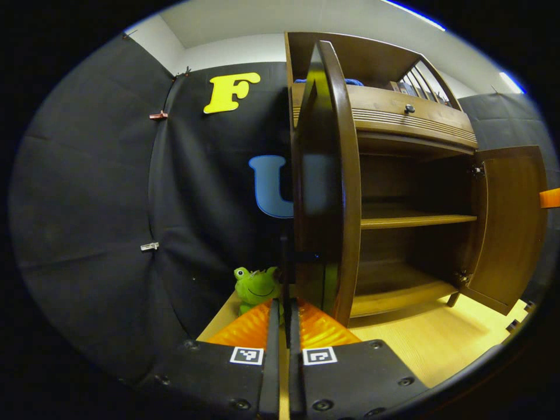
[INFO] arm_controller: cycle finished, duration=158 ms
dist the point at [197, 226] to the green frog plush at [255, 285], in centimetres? 49.9 cm.
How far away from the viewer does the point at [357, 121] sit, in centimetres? 34.6 cm.
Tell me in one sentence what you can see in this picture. My gripper is in front of a brown wooden cabinet with its doors open, next to a green frog plush and black curtains with a yellow letter F and a blue letter U.
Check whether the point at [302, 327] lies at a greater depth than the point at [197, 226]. No.
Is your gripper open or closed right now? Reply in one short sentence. My gripper is closed or almost closed.
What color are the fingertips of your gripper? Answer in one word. Orange
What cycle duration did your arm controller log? 158 ms
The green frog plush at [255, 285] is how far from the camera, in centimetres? 51.4 cm.
